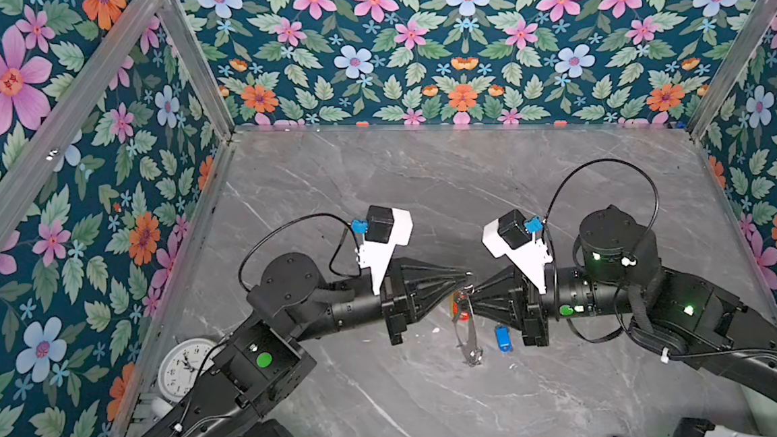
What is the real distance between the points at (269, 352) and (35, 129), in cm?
49.0
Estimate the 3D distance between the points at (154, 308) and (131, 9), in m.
0.572
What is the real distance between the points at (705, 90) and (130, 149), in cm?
125.2
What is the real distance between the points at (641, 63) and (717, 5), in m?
0.182
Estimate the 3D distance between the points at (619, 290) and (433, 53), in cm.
74.0
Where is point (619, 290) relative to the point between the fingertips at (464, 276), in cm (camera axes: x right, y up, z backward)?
15.5, 0.1, 7.5
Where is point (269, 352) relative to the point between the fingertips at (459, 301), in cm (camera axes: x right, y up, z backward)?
-20.4, -3.2, 8.3
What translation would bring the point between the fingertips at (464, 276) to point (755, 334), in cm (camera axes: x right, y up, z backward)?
26.9, -3.0, 11.4
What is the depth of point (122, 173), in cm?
89.2
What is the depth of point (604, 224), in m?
0.508
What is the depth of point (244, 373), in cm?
50.4
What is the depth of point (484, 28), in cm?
105.9
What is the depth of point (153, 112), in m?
0.982
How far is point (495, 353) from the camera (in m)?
0.884
